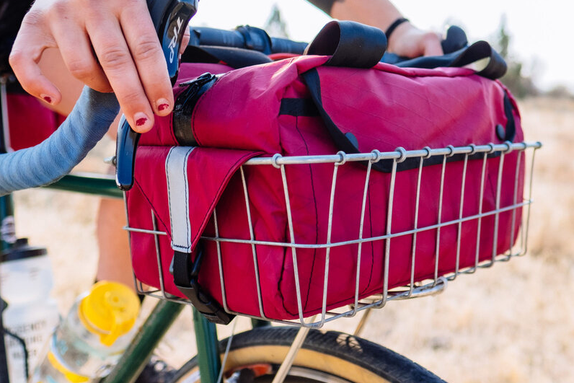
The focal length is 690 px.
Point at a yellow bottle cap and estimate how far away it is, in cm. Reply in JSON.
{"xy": [109, 310], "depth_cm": 76.4}
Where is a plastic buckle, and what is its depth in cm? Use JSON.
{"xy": [195, 289], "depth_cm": 46.6}
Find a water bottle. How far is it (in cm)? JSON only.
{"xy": [26, 310], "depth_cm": 82.9}
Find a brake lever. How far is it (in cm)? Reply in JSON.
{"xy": [170, 34], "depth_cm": 40.0}
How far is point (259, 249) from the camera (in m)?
0.451
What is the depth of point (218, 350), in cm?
64.2
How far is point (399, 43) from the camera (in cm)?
75.5
